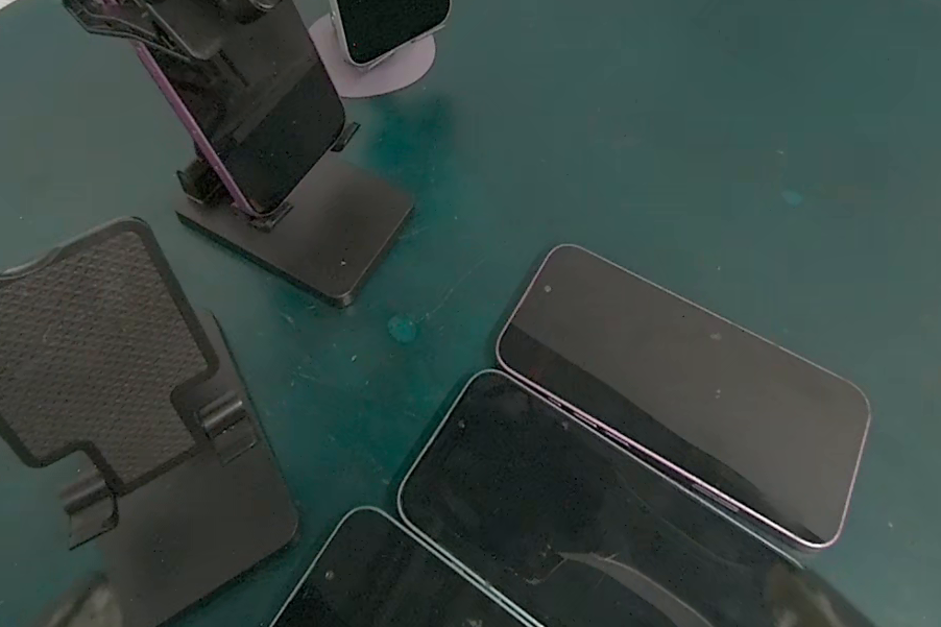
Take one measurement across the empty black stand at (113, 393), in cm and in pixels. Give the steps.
Physical span ≈ 13.6 cm
Opposite edges: (23, 265), (241, 575)
Span in pixels = sqrt((241 - 23)^2 + (575 - 265)^2) = 379 px
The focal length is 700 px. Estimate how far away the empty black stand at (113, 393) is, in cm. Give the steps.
Distance = focal length * physical span / span in pixels = 700 * 13.6 / 379 = 25.1 cm
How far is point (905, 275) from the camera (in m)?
0.33
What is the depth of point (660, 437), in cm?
28.8
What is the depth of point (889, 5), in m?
0.44
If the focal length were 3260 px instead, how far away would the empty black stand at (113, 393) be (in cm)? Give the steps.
Distance = focal length * physical span / span in pixels = 3260 * 13.6 / 379 = 117.0 cm
